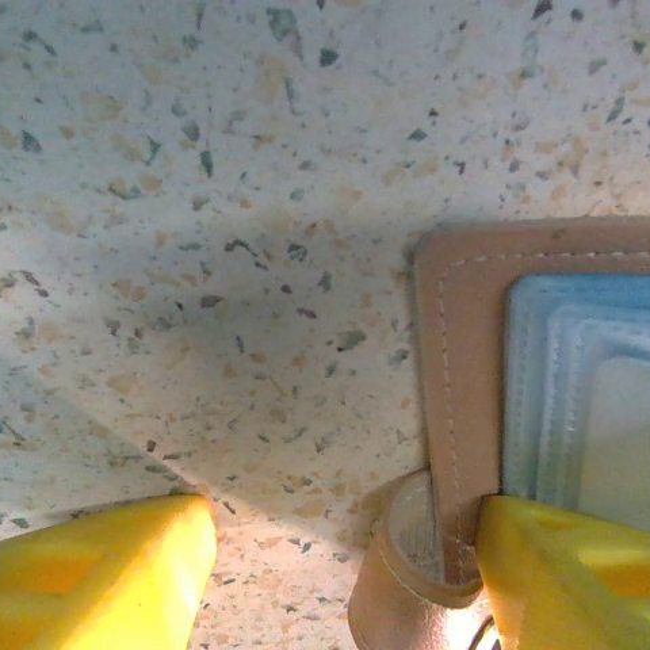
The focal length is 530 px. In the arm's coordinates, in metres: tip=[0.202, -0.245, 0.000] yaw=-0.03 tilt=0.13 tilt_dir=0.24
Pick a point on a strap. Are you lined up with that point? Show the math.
Strap: at (404, 608)
Spot straight below the gripper: (343, 518)
Error right in the image ≈ 0.009 m
Error up in the image ≈ -0.012 m
Image right, in the arm's axes = (cos(yaw), sin(yaw)) = (cos(-0.03), sin(-0.03)) = (1.000, -0.030)
Image up, in the arm's axes = (-sin(yaw), cos(yaw)) = (0.030, 1.000)
Move = error right * image right + error up * image up = 0.009 * (1.000, -0.030) + (-0.012) * (0.030, 1.000) = (0.009, -0.012) m
Goal = tip + move = (0.202, -0.245) + (0.009, -0.012) = (0.211, -0.257) m
Distance to move = sqrt(0.009^2 + (-0.012)^2) = 0.015 m
Lined up (within 0.02 m)? 0.015 < 0.02, so yes
